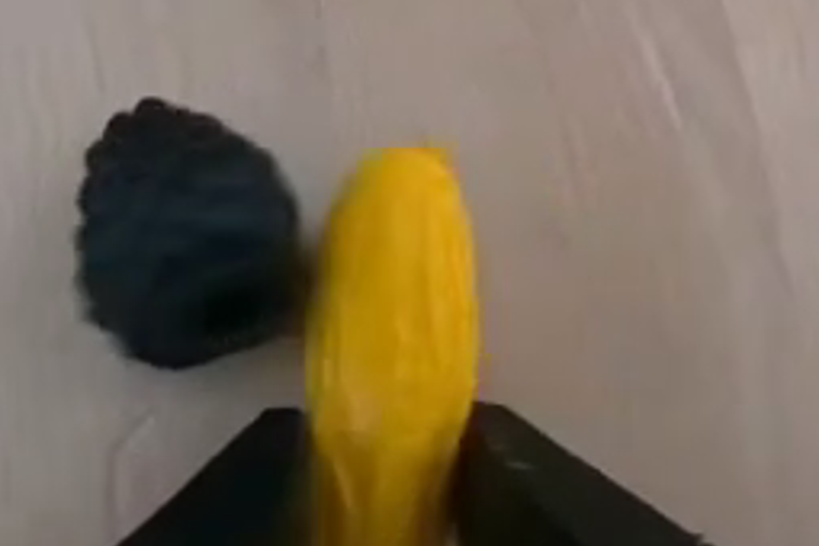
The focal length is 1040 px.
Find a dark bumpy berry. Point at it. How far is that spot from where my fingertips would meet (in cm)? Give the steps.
Where the fingertips would meet: at (385, 455), depth ≈ 11.0 cm
Dark bumpy berry: at (187, 236), depth ≈ 9.5 cm
Ahead = object depth - fingertip depth = 9.5 - 11.0 = -1.5 cm
Right of the fingertips ≈ -1.9 cm
Down from the fingertips ≈ -2.2 cm
Total distance = √(ahead² + right² + down²) = √((-1.5)² + (-1.9)² + (-2.2)²) = 3.3 cm
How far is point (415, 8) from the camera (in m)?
0.099
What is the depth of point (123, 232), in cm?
9.4
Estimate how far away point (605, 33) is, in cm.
9.8
